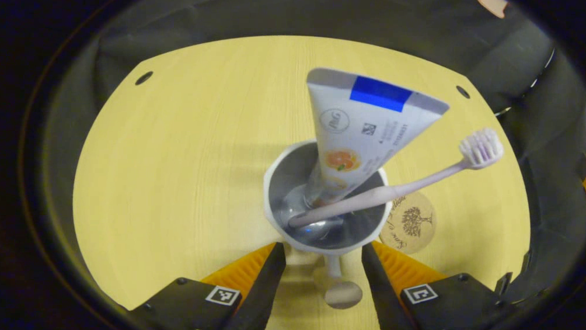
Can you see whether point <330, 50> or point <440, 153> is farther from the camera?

point <330, 50>

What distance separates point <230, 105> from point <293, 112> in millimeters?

~108 mm

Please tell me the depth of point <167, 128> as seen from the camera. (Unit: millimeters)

~265 mm

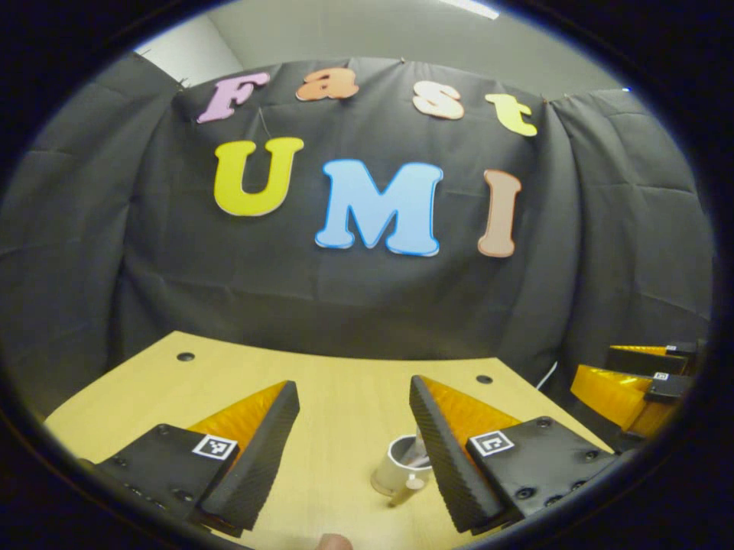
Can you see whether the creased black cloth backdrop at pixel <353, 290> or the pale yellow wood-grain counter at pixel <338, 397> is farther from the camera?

the creased black cloth backdrop

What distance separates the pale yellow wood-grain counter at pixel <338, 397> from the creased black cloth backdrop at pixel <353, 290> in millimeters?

~337 mm

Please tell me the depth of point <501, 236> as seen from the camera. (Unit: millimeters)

~670 mm

